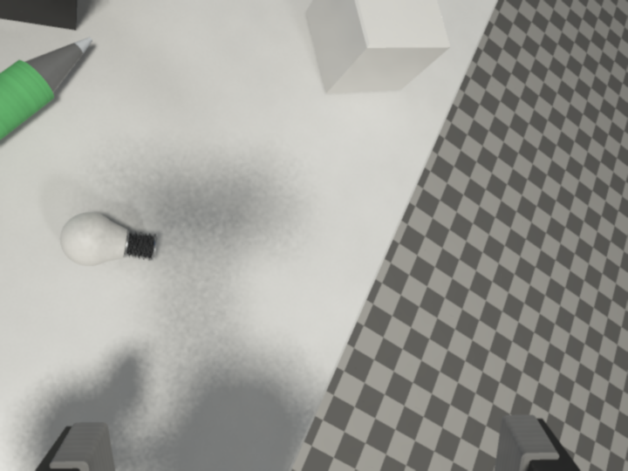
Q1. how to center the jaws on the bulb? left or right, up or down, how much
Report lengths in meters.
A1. 0.078 metres to the left; 0.029 metres up.

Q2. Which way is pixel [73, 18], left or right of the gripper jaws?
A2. Left.

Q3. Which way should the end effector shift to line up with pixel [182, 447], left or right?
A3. Left.

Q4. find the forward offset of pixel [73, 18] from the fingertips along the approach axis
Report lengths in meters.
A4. 0.140 metres.

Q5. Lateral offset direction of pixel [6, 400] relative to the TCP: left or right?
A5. Left.

